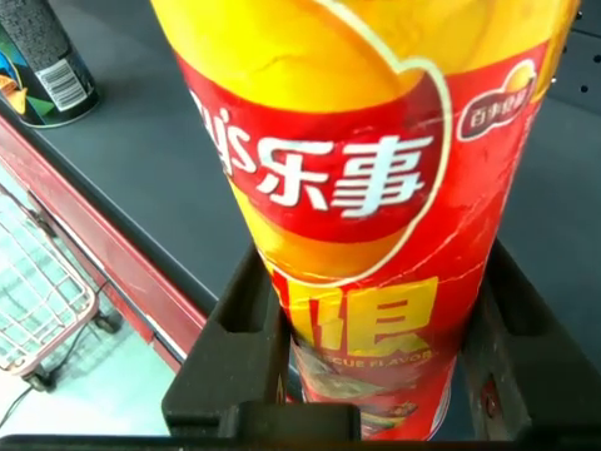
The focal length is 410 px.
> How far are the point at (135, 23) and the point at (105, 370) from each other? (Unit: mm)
I'd say 1080 mm.
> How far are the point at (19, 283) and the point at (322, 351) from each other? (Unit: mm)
I'd say 1625 mm.
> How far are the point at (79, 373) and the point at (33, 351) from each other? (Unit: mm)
I'd say 153 mm.
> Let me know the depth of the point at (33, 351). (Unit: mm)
1274 mm.
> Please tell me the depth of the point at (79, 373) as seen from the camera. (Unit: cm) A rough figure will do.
About 125 cm from the camera.
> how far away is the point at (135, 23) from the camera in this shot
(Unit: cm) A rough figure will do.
The camera is 46 cm from the point at (135, 23).
